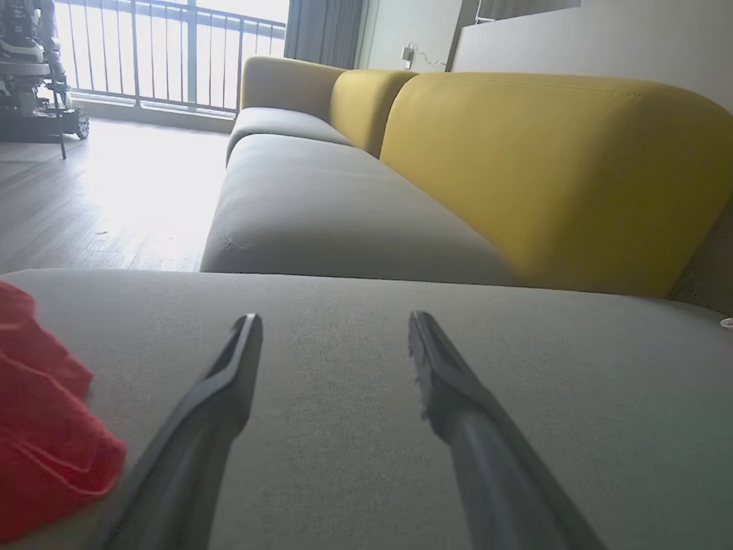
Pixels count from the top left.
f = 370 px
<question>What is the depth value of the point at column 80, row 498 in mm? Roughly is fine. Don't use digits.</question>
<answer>One hundred fifty-eight millimetres</answer>
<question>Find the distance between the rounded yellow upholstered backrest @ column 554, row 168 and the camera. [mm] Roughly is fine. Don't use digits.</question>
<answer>Seven hundred eighteen millimetres</answer>
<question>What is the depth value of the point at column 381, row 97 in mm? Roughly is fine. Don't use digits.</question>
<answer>One thousand six hundred fifty-four millimetres</answer>
